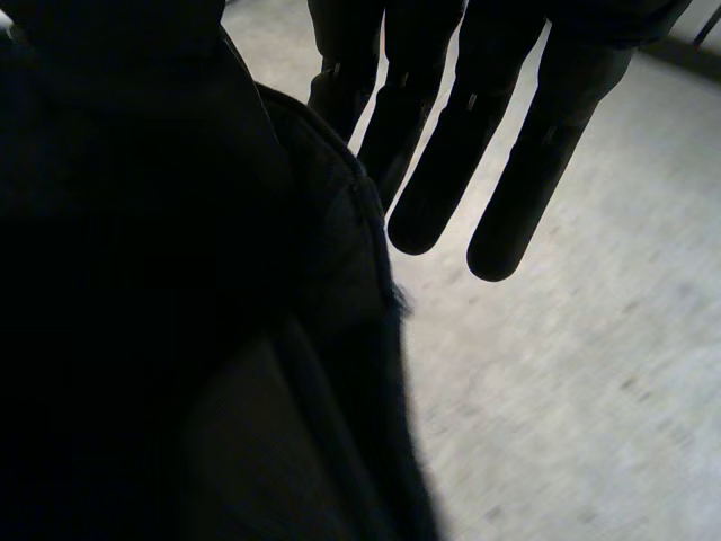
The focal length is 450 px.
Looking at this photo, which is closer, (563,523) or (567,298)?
(563,523)

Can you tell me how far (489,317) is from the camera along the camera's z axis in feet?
2.04

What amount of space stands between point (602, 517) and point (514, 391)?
15.9 cm

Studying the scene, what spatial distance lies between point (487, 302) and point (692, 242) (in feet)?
1.36

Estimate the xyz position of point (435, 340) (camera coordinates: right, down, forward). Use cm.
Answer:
(10.5, 9.8, 59.0)

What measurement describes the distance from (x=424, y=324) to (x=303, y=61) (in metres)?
0.63

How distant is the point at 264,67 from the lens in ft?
2.92

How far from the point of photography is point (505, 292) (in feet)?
2.13

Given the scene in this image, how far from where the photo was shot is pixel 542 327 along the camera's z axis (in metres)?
0.62

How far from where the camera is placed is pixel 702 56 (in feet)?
3.70

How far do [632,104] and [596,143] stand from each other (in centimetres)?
20.0

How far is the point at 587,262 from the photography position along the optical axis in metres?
0.70

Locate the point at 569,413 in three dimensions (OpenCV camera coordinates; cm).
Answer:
(26.7, 18.4, 55.4)

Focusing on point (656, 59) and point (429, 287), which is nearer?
point (429, 287)

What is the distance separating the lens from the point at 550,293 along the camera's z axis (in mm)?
656

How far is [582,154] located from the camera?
2.796 ft

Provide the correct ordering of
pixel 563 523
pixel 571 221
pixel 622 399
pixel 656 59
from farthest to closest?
pixel 656 59 → pixel 571 221 → pixel 622 399 → pixel 563 523
